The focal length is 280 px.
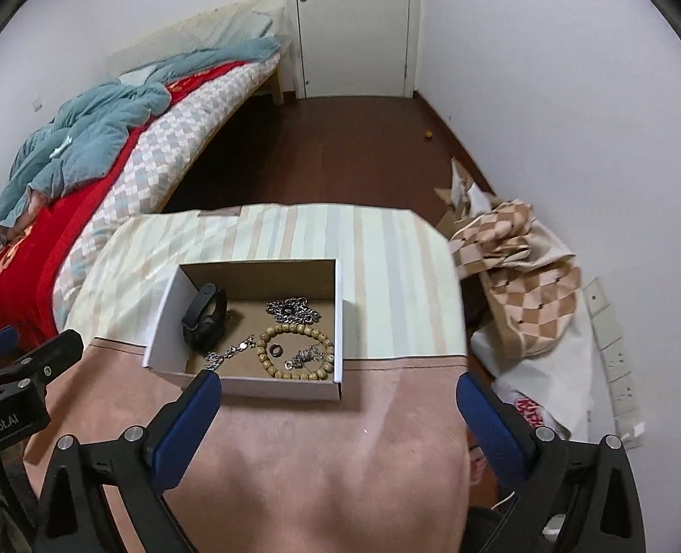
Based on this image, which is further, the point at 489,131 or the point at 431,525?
the point at 489,131

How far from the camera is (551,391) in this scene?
1.496 ft

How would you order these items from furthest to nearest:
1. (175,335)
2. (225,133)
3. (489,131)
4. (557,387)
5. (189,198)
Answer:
(225,133) > (189,198) > (489,131) > (557,387) > (175,335)

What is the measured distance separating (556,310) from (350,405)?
56.0cm

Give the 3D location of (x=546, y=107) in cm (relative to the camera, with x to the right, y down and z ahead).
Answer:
(63.7, -53.8, 58.7)

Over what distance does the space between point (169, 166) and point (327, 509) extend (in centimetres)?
73.5

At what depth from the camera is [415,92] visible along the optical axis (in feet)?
6.218

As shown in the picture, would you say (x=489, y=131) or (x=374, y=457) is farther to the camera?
(x=489, y=131)

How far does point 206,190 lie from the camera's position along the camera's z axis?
1.208m

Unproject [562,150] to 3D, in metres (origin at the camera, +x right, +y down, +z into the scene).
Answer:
(0.644, -0.377, 0.576)

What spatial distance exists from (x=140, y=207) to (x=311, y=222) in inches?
15.89

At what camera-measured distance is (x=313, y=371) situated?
0.271 m

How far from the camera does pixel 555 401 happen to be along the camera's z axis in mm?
435

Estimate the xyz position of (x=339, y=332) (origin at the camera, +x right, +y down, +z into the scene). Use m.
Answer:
(-0.001, 0.044, 0.222)

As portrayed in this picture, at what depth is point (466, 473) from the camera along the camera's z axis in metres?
0.211

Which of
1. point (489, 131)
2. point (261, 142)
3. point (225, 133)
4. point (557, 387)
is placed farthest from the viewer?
point (225, 133)

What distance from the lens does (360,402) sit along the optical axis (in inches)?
10.00

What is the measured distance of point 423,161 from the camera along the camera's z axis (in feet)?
4.298

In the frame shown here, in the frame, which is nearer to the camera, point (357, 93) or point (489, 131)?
point (489, 131)

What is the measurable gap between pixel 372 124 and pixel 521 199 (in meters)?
1.082

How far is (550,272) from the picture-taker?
1.831 ft

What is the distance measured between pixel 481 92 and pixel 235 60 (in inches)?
50.78

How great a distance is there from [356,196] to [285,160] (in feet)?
1.533
